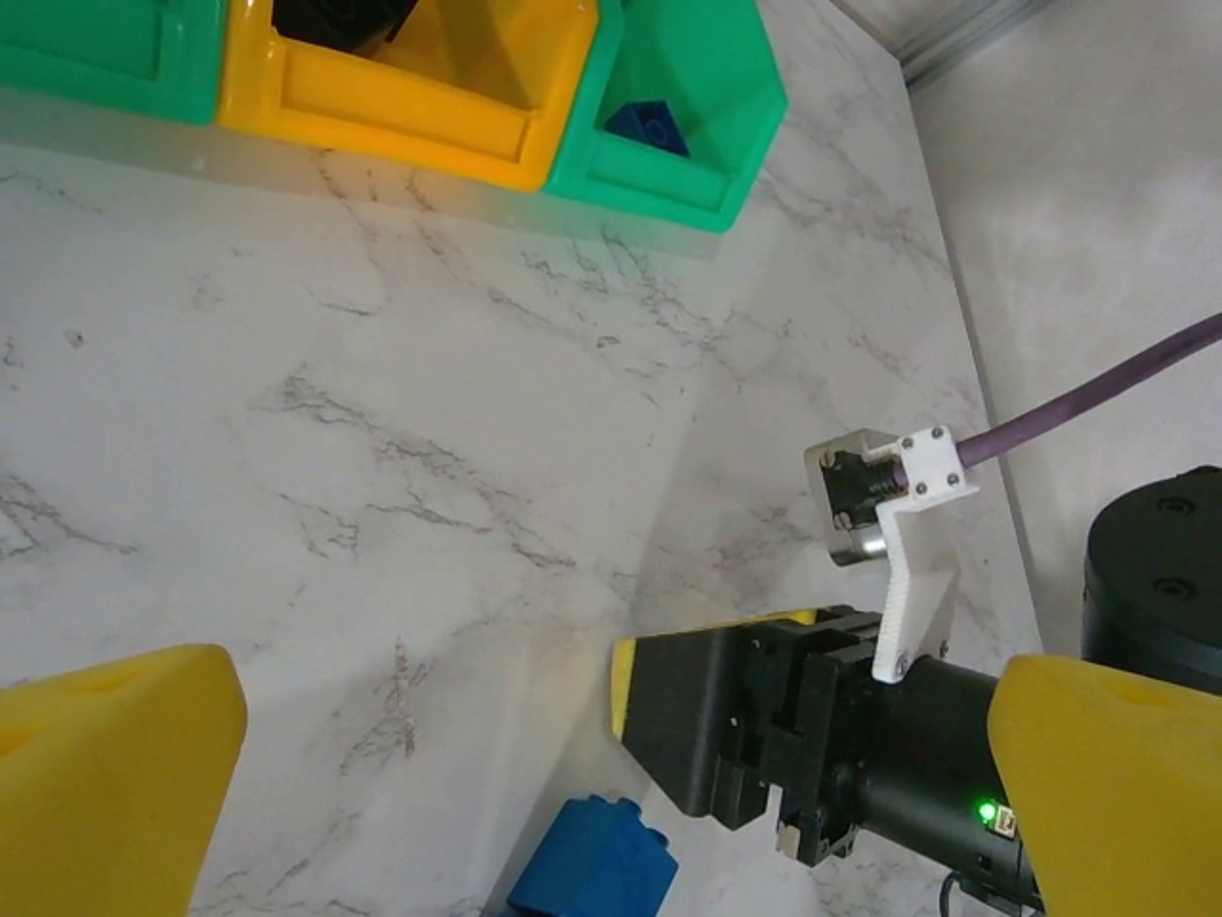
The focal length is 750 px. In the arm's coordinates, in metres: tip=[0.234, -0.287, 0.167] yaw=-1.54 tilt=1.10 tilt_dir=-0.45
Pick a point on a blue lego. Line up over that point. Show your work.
Blue lego: at (600, 864)
Spot straight below the gripper: (237, 720)
Error right in the image ≈ 0.104 m
Error up in the image ≈ -0.038 m
Image right, in the arm's axes = (cos(yaw), sin(yaw)) = (cos(-1.54), sin(-1.54)) = (0.031, -1.000)
Image up, in the arm's axes = (-sin(yaw), cos(yaw)) = (1.000, 0.031)
Move = error right × image right + error up × image up = 0.104 × (0.031, -1.000) + (-0.038) × (1.000, 0.031) = (-0.035, -0.105) m
Target = tip + move = (0.234, -0.287) + (-0.035, -0.105) = (0.199, -0.392) m
Length of the move = √((-0.035)² + (-0.105)²) = 0.111 m
Lined up before moving (within 0.02 m)? 0.111 ≥ 0.02, so no
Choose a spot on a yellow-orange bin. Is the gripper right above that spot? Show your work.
Yellow-orange bin: at (468, 94)
Spot straight below the gripper: (237, 720)
Error right in the image ≈ 0.021 m
Error up in the image ≈ 0.204 m
Image right, in the arm's axes = (cos(yaw), sin(yaw)) = (cos(-1.54), sin(-1.54)) = (0.031, -1.000)
Image up, in the arm's axes = (-sin(yaw), cos(yaw)) = (1.000, 0.031)
Move = error right × image right + error up × image up = 0.021 × (0.031, -1.000) + 0.204 × (1.000, 0.031) = (0.205, -0.015) m
Target = tip + move = (0.234, -0.287) + (0.205, -0.015) = (0.439, -0.302) m
Length of the move = √(0.205² + (-0.015)²) = 0.206 m
Lined up (within 0.02 m)? 0.206 ≥ 0.02, so no
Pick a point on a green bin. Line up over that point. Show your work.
Green bin: at (697, 56)
Spot straight below the gripper: (237, 720)
Error right in the image ≈ 0.141 m
Error up in the image ≈ 0.318 m
Image right, in the arm's axes = (cos(yaw), sin(yaw)) = (cos(-1.54), sin(-1.54)) = (0.031, -1.000)
Image up, in the arm's axes = (-sin(yaw), cos(yaw)) = (1.000, 0.031)
Move = error right × image right + error up × image up = 0.141 × (0.031, -1.000) + 0.318 × (1.000, 0.031) = (0.322, -0.131) m
Target = tip + move = (0.234, -0.287) + (0.322, -0.131) = (0.556, -0.418) m
Length of the move = √(0.322² + (-0.131)²) = 0.348 m
Lined up before moving (within 0.02 m)? 0.348 ≥ 0.02, so no
